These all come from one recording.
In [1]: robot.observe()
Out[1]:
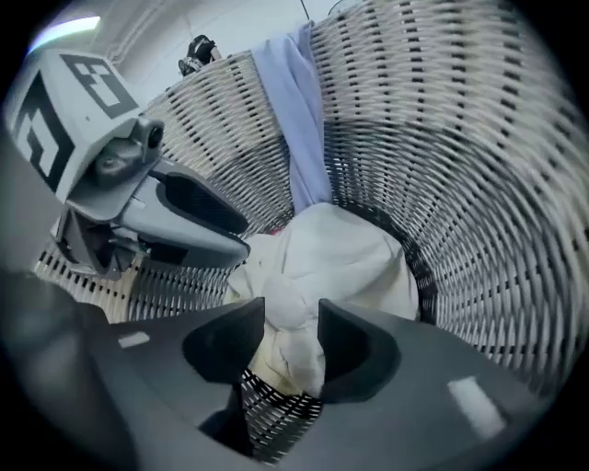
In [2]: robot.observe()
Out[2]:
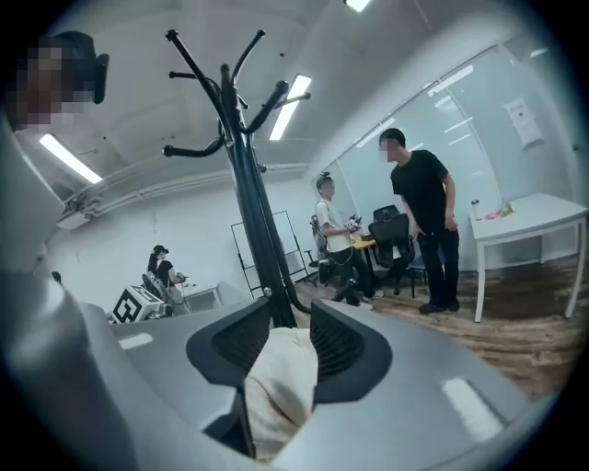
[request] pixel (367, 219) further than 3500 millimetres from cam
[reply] no
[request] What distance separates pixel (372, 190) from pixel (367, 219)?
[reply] 536 millimetres
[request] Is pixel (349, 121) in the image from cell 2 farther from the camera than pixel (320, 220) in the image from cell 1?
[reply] yes
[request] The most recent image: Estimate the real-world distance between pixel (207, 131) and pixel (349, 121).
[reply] 2798 millimetres
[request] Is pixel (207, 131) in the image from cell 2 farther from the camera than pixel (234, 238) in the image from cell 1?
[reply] yes
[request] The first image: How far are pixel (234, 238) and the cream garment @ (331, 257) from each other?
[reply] 113 millimetres
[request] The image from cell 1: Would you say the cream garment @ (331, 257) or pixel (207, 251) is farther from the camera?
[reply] the cream garment @ (331, 257)
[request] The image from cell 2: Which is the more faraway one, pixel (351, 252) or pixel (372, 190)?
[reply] pixel (372, 190)
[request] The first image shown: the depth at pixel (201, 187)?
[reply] 118 millimetres
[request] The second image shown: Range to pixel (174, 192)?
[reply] 2494 millimetres
